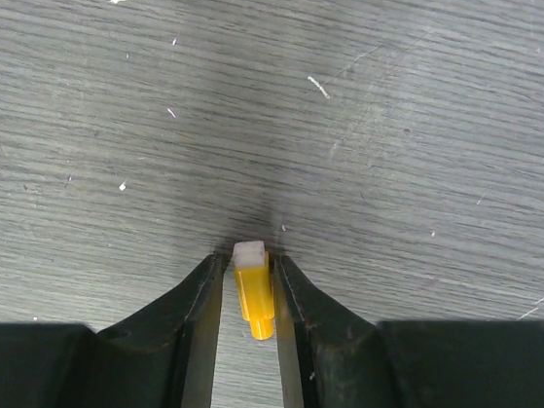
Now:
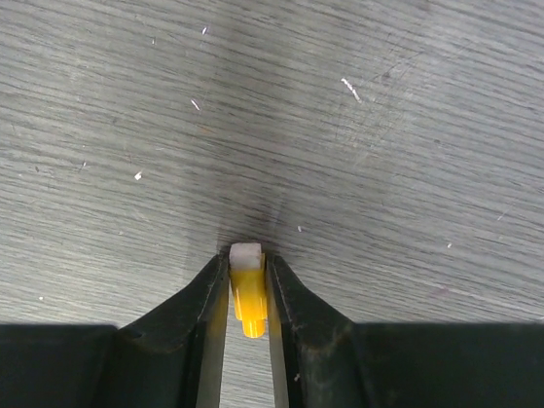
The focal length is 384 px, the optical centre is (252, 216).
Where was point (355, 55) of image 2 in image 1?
[318, 53]
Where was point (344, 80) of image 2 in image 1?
[310, 78]
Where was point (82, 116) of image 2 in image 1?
[65, 132]
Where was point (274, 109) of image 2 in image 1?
[247, 111]
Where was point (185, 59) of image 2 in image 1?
[158, 70]
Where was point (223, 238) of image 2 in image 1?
[209, 243]
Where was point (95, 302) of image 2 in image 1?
[89, 318]
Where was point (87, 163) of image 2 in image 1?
[72, 177]
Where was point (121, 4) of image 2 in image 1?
[95, 23]
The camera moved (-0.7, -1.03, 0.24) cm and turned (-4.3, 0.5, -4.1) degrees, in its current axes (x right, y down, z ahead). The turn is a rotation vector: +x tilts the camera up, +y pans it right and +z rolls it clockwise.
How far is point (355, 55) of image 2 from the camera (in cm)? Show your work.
Same point in image 1: (318, 53)
Lens distortion: small
With the camera's turn undone = (318, 53) rotated by (4.3, -0.5, 4.1) degrees = (330, 23)
Parallax in y = 23 − 55 = -32 px
Pixels from centre = 23 − 216 = -193 px
Depth = (focal length × move down − pixels from centre × move ahead) / parallax = (384 × (-1.03) − (-193) × 0.24) / (-32) = (-395.52 − (-46.32)) / (-32) = -349.2 / (-32) = 10.9 cm
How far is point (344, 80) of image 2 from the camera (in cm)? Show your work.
Same point in image 1: (310, 78)
Lens distortion: small
With the camera's turn undone = (310, 78) rotated by (4.3, -0.5, 4.1) degrees = (319, 49)
Parallax in y = 49 − 80 = -31 px
Pixels from centre = 49 − 216 = -167 px
Depth = (focal length × move down − pixels from centre × move ahead) / parallax = (384 × (-1.03) − (-167) × 0.24) / (-31) = (-395.52 − (-40.08)) / (-31) = -355.44 / (-31) = 11.5 cm
